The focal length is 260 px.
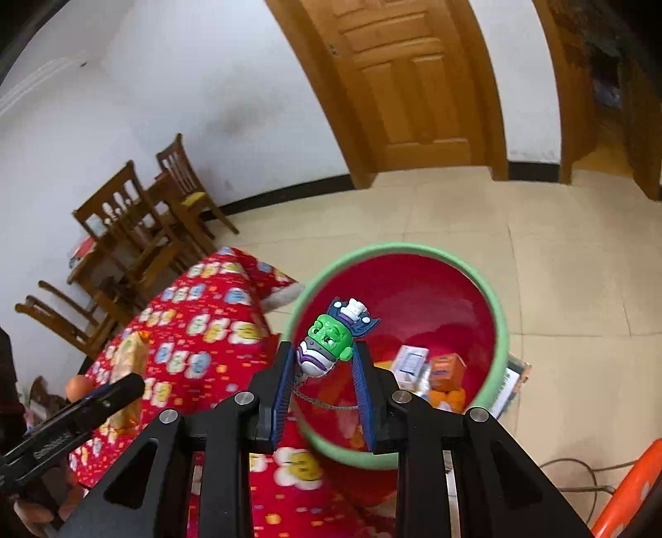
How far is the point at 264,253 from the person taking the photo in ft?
5.064

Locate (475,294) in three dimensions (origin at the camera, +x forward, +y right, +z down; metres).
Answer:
(0.233, 0.156, 0.012)

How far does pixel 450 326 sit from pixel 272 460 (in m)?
0.303

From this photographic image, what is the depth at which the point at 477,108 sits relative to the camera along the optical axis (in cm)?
101.5

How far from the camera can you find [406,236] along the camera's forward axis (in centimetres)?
113.1

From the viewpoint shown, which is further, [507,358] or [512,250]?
[512,250]

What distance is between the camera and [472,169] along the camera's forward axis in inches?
50.96

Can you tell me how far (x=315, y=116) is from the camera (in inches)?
51.28

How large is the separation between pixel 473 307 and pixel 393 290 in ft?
0.378

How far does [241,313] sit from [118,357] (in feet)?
0.516

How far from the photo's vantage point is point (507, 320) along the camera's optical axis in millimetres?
670

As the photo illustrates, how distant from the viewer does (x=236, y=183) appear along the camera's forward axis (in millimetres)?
1981

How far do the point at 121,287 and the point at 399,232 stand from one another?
1620 mm

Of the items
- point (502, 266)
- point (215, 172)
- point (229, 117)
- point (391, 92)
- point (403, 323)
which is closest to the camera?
point (403, 323)

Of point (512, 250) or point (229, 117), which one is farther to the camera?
point (229, 117)

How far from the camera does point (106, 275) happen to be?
5.085ft

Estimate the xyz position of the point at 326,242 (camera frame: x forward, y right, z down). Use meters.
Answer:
(1.351, 0.007, -0.219)

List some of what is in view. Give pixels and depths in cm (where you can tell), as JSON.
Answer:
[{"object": "open bin", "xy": [502, 331], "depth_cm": 17.4}, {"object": "small chain", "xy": [325, 405]}, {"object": "tiled floor", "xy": [558, 257]}]
